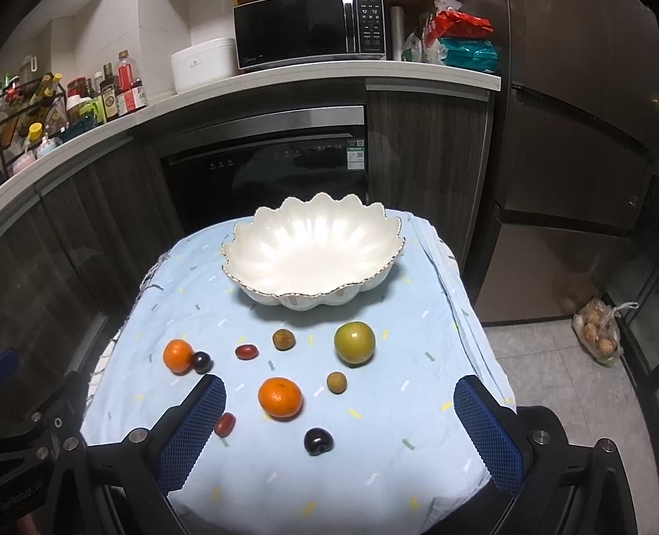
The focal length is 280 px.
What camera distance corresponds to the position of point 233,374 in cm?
31.5

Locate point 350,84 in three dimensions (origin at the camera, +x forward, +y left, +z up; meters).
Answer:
(0.555, -0.045, 0.430)

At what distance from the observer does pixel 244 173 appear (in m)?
0.710

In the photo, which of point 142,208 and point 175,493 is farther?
point 142,208

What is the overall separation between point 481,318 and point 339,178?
65.5cm

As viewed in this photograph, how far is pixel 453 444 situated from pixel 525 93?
70.1 cm

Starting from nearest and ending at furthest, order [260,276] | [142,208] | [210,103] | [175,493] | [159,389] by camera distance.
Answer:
[175,493] < [159,389] < [260,276] < [210,103] < [142,208]

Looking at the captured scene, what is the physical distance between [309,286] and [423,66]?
21.16 inches

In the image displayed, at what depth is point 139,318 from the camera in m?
0.396

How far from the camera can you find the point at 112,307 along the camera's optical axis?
53.9 cm

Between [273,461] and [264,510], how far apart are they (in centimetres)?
5.5

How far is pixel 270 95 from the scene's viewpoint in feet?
1.887

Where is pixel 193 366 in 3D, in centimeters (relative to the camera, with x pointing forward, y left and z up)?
(31.0, 17.3, -12.1)

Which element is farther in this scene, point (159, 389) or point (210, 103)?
point (210, 103)

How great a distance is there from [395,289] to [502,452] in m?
0.353

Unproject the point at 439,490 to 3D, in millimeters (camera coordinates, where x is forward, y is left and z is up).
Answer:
(182, -100, -201)

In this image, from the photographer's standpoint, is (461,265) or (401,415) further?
(461,265)

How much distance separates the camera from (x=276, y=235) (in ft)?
1.694

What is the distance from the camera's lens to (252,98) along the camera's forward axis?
57.8 centimetres

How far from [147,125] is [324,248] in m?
0.634

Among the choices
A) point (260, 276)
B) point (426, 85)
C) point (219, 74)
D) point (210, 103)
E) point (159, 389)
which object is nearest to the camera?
point (159, 389)

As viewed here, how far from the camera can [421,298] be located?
1.264ft

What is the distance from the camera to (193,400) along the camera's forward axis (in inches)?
3.18
